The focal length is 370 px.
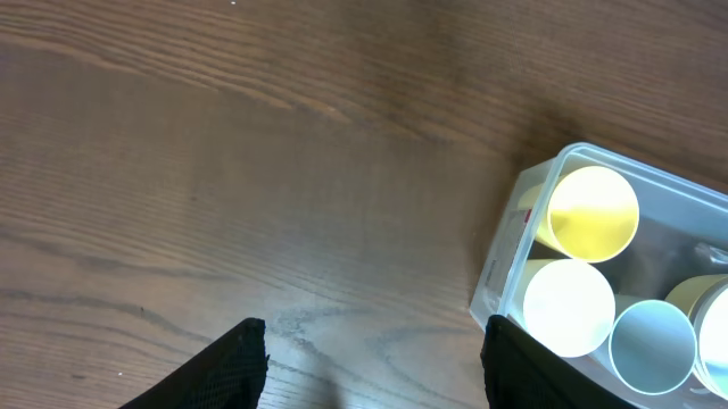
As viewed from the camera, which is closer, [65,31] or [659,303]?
[659,303]

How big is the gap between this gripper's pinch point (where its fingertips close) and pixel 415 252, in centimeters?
29.0

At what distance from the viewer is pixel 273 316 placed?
1.227ft

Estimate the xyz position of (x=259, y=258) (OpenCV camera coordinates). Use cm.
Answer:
(-10.8, 5.4, 37.4)

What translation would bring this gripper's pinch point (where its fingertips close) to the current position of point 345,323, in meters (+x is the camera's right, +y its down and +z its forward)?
(-0.021, 0.087, 0.281)

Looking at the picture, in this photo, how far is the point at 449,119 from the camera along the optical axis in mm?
384

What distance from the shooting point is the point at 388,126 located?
0.381m

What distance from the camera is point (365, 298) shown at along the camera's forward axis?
0.378 meters

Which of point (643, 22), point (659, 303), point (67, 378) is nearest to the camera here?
point (659, 303)

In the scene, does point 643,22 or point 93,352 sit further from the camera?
point 643,22

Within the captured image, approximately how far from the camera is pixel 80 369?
0.366 meters

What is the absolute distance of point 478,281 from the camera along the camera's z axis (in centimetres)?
38.3

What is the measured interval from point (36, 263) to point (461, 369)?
44.2 cm

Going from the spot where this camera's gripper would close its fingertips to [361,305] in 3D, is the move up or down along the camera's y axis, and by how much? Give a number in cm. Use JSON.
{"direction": "down", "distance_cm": 6.8}

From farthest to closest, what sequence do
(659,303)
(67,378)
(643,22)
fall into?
(643,22) > (67,378) > (659,303)

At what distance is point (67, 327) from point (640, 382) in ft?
1.740

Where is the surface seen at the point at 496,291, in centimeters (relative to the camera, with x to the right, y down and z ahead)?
(11.1, 7.4, 31.6)

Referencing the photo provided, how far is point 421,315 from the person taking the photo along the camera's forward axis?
38.0 cm

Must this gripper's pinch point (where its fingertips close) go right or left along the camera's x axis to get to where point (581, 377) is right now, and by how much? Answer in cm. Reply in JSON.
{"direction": "right", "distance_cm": 3.8}

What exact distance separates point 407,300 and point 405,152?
0.499 ft

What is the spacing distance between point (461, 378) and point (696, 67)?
418mm

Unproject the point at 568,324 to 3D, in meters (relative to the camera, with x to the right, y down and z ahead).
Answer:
(0.161, 0.096, 0.294)

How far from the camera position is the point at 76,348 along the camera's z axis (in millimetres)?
366

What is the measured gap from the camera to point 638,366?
12.24 inches

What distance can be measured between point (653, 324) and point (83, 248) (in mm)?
537

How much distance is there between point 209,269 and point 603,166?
14.63 inches
